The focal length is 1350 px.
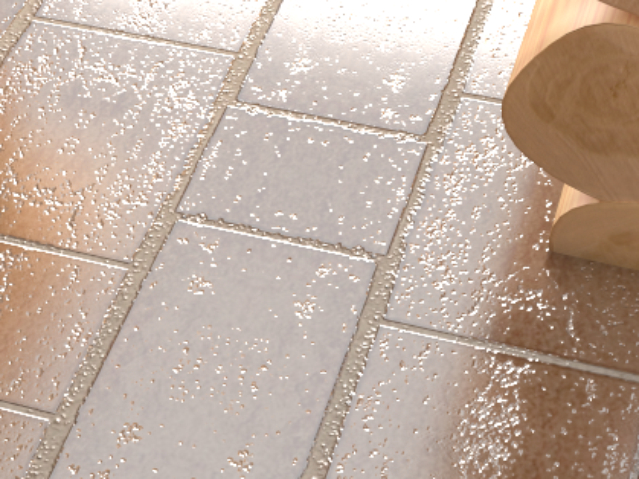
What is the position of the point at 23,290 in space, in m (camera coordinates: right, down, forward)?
(-0.47, 0.08, 2.12)

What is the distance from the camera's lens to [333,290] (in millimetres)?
2100

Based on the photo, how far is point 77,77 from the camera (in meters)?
2.45

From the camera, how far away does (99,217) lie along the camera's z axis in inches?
87.4

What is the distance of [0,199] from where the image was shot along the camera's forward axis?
2.26 meters

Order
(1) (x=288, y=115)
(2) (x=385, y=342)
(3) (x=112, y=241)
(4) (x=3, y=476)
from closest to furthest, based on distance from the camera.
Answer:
(4) (x=3, y=476)
(2) (x=385, y=342)
(3) (x=112, y=241)
(1) (x=288, y=115)

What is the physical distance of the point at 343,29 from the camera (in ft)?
8.22

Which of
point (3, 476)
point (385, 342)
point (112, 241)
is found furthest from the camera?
point (112, 241)

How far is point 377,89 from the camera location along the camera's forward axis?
240 centimetres

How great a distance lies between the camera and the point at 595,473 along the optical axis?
73.5 inches

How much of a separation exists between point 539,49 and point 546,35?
23 millimetres

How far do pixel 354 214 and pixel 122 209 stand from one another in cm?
38

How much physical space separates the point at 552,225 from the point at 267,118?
1.78 feet

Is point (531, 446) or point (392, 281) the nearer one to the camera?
point (531, 446)

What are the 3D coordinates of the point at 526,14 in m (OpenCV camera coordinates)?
(0.38, -0.41, 2.52)

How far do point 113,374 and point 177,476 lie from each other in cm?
21

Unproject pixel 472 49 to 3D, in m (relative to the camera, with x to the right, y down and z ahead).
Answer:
(0.27, -0.34, 2.46)

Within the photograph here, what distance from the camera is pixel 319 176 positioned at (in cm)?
227

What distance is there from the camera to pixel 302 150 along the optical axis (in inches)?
90.8

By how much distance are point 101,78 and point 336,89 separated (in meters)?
0.42

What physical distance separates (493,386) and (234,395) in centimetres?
38

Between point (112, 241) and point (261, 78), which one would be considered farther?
point (261, 78)

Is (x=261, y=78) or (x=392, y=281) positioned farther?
(x=261, y=78)
